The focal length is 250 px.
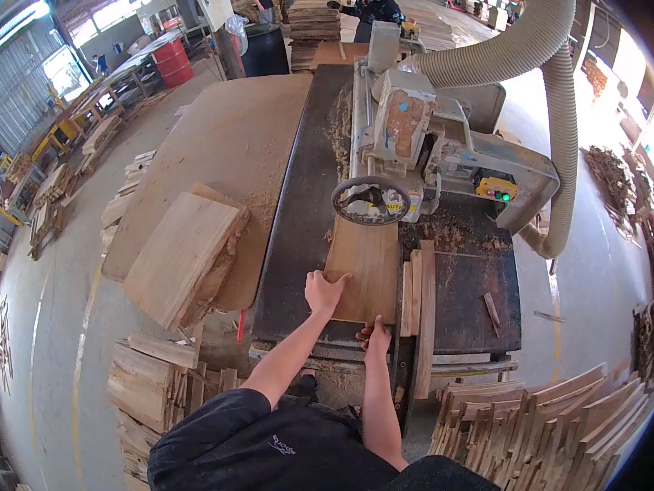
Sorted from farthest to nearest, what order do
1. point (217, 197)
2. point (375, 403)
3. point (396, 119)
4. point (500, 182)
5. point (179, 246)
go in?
point (217, 197) > point (179, 246) > point (500, 182) > point (396, 119) > point (375, 403)

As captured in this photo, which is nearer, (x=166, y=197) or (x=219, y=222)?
(x=219, y=222)

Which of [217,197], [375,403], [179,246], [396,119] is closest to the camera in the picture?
[375,403]

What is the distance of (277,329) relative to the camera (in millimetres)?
707

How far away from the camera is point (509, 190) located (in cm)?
67.3

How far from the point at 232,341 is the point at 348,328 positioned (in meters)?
1.057

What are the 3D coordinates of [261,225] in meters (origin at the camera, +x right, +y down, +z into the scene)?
(-0.228, -0.071, 0.851)

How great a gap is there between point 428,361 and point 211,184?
39.91 inches

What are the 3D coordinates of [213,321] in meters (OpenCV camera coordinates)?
(-0.735, 0.500, 1.474)

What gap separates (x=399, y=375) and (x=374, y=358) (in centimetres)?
12.6

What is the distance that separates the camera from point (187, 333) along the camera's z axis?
1.367 metres

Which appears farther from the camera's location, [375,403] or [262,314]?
[262,314]

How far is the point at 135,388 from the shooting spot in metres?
0.918

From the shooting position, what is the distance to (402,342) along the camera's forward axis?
61.8 centimetres

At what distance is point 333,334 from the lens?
2.192 feet

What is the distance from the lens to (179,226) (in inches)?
31.02

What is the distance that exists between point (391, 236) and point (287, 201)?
0.380 m

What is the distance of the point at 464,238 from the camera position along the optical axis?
800 mm

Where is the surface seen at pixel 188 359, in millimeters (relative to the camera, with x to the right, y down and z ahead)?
(-699, 591, 1046)

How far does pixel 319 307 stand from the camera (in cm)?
62.1

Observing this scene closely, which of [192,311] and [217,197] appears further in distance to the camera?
[217,197]

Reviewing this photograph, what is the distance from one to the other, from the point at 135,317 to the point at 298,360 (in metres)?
1.752

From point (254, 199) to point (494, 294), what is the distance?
0.929 metres
